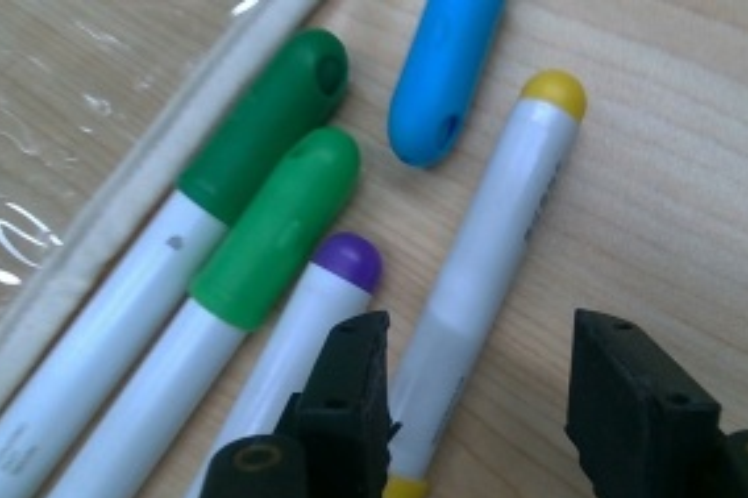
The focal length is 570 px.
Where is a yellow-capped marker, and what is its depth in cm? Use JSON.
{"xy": [541, 125], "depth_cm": 11.8}
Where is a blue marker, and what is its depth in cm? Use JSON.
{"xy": [456, 30], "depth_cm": 11.8}
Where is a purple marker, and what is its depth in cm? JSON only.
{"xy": [335, 283], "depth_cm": 11.9}
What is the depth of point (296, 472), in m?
0.064
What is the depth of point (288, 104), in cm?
12.2
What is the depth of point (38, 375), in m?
0.124
